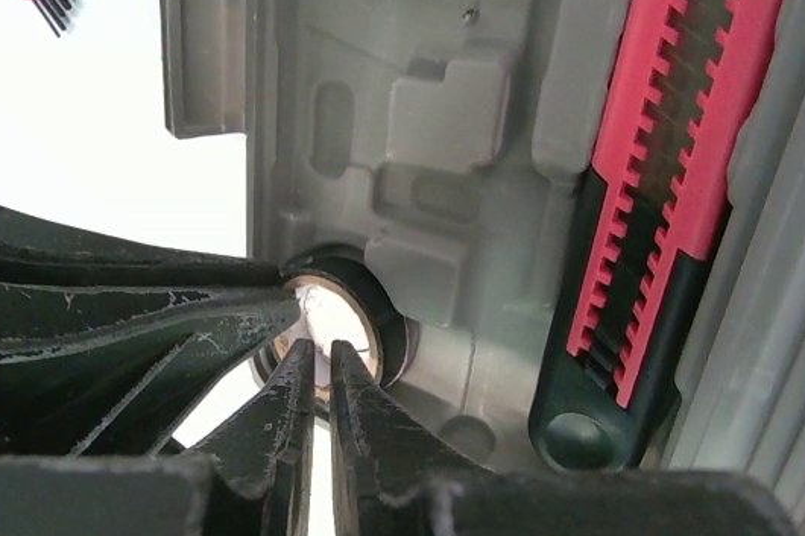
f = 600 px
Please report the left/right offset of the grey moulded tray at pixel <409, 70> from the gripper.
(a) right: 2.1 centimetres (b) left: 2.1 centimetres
(a)
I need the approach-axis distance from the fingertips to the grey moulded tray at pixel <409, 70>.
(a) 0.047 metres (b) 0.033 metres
(a)
